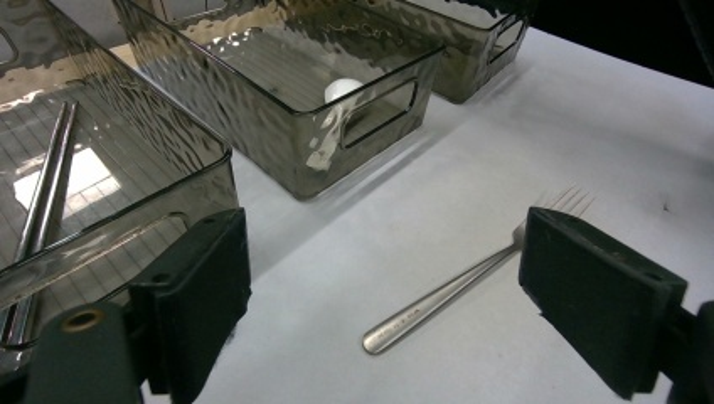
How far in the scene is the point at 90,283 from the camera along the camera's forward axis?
0.676 feet

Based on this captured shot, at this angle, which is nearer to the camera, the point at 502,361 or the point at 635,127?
the point at 502,361

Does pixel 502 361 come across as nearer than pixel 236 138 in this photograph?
Yes

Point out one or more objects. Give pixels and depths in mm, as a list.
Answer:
- steel fork (447, 295): 225 mm

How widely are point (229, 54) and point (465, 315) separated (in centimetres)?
35.2

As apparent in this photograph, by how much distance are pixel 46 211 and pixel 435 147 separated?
0.289 m

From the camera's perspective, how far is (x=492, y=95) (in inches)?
15.43

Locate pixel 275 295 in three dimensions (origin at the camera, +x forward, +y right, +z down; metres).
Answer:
(0.216, -0.048, 0.055)

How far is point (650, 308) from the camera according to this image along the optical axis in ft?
0.205

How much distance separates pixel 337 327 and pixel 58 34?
33.6cm

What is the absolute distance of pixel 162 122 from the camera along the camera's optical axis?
9.20 inches

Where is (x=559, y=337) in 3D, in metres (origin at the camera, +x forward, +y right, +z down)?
(0.213, 0.119, 0.079)

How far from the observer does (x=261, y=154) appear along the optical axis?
26.8 cm

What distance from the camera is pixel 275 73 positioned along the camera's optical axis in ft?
1.237

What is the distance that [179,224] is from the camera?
7.13 inches

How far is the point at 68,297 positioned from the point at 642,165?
44.8 centimetres

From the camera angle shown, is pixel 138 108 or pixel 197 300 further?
pixel 138 108

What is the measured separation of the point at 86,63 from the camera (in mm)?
294
